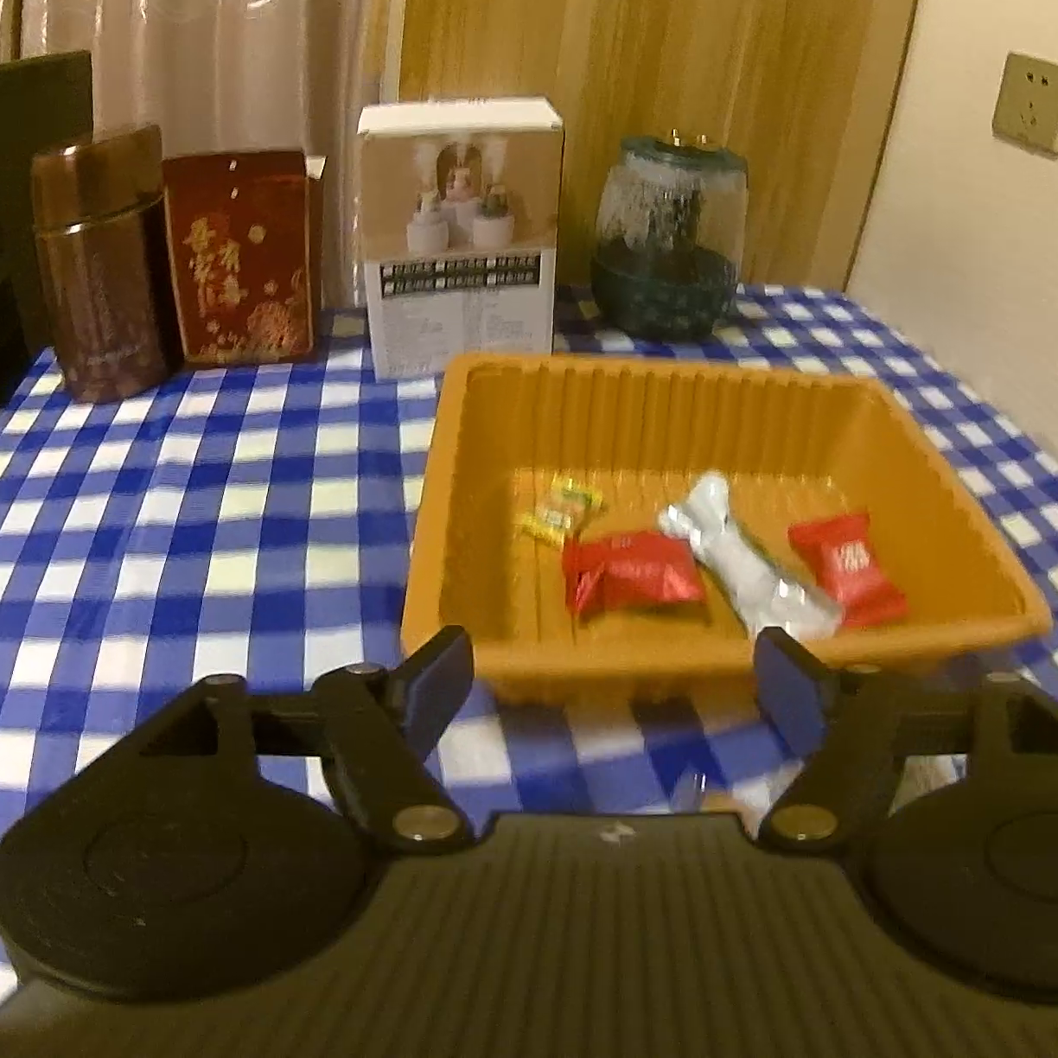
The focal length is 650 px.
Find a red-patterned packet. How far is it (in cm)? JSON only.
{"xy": [634, 568], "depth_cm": 29.4}
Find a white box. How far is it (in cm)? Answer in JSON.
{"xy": [462, 181], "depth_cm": 37.2}
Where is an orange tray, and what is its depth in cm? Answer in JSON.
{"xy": [803, 447], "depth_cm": 40.2}
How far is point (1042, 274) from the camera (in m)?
0.465
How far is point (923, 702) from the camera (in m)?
0.084
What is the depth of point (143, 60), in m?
0.818
